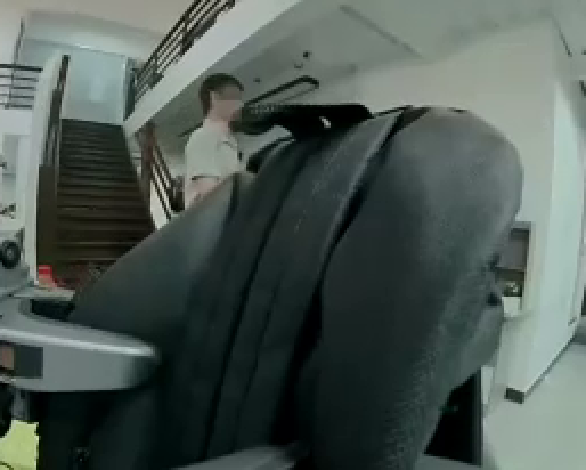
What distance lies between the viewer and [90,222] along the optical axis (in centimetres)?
270.3

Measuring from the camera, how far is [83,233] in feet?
8.456

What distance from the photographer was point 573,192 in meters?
1.636

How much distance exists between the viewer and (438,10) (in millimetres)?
1530

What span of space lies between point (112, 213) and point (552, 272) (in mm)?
3287

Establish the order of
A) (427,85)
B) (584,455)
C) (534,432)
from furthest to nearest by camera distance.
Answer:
(427,85) → (534,432) → (584,455)

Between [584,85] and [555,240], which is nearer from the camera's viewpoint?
[555,240]

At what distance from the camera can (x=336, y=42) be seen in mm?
2027

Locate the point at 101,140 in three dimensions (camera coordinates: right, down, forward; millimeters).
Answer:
(-2240, -1125, 3792)

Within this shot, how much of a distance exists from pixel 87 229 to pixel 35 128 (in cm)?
102.3

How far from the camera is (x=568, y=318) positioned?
195.5 cm

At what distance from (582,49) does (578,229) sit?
113.8 centimetres

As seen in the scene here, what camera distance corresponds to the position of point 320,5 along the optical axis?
4.700 feet

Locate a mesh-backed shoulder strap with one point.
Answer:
(334, 441)

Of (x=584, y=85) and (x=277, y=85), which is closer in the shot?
(x=584, y=85)

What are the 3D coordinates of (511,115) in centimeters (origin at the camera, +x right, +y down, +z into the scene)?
(107.7, -63.0, 148.5)

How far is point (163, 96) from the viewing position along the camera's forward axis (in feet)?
9.516

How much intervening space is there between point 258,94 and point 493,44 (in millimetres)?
1960
